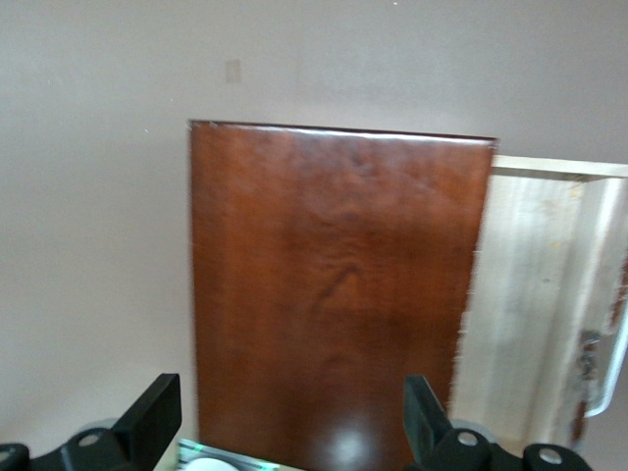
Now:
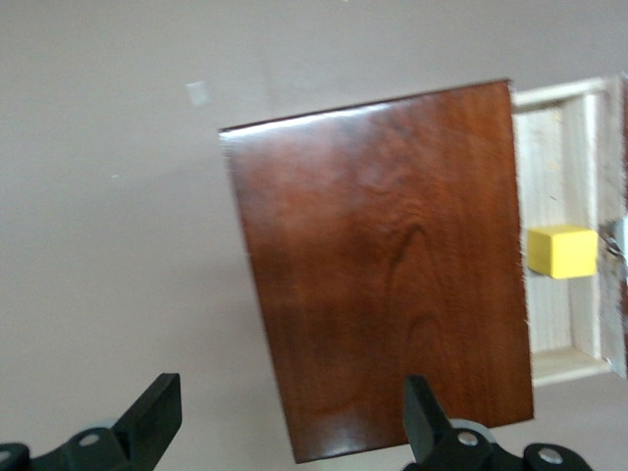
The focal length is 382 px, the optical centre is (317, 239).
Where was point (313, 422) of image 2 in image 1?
[218, 413]
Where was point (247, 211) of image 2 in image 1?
[197, 203]
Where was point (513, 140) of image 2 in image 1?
[482, 209]
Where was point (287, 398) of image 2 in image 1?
[200, 383]
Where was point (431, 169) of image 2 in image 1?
[382, 214]
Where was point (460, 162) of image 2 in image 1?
[415, 216]
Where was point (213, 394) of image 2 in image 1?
[184, 349]
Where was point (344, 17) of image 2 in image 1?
[392, 21]
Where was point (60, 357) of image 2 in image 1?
[74, 273]
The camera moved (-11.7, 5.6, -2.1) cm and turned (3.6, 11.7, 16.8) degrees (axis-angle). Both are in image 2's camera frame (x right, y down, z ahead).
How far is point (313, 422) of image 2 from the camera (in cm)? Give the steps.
Match in image 1: (218, 413)
Lens distortion: small
Without the rotation = (218, 413) rotated by (-3.6, -11.7, -16.8) degrees = (191, 491)
Disparity in x = 191 - 313 = -122 px
Pixels from centre = 191 - 317 = -126 px
Depth = (focal length * move right - pixels from centre * move ahead) / disparity = (382 * (-11.7) - (-126) * (-2.1)) / (-122) = (-4469.4 - 264.6) / (-122) = -4734 / (-122) = 38.8 cm
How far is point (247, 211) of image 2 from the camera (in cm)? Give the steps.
Match in image 1: (197, 203)
Lens distortion: small
Without the rotation = (197, 203) rotated by (-3.6, -11.7, -16.8) degrees = (103, 276)
Disparity in x = 103 - 247 = -144 px
Pixels from centre = 103 - 317 = -214 px
Depth = (focal length * move right - pixels from centre * move ahead) / disparity = (382 * (-11.7) - (-214) * (-2.1)) / (-144) = (-4469.4 - 449.4) / (-144) = -4918.8 / (-144) = 34.2 cm
